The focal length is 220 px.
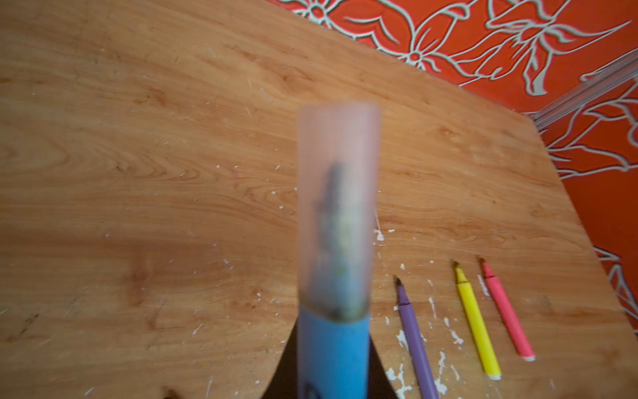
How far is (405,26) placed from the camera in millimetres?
450

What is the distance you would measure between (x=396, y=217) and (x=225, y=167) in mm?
223

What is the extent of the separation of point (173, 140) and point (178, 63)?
0.343 ft

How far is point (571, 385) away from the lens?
30.6 cm

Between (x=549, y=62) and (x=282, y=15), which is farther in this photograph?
(x=549, y=62)

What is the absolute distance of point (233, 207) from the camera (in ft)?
0.76

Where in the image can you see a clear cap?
[338, 193]

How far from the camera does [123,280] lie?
0.18 meters

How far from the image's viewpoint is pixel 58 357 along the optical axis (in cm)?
15.1

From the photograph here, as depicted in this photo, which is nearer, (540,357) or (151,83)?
(151,83)

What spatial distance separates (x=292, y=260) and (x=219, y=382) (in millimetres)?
105

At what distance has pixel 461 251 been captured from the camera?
327 millimetres

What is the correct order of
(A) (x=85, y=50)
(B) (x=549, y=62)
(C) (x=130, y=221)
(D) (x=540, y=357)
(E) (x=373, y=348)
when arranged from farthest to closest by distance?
(B) (x=549, y=62) > (D) (x=540, y=357) > (A) (x=85, y=50) > (C) (x=130, y=221) > (E) (x=373, y=348)

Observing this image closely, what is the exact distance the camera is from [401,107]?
1.340ft

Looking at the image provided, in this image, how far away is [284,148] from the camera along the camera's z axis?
11.06 inches

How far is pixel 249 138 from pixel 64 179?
0.525 feet

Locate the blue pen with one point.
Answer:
[332, 358]

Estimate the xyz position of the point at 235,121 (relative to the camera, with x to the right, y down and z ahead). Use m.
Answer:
(-0.107, -0.080, 0.270)

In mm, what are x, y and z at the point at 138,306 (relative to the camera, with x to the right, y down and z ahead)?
(-146, 84, 175)
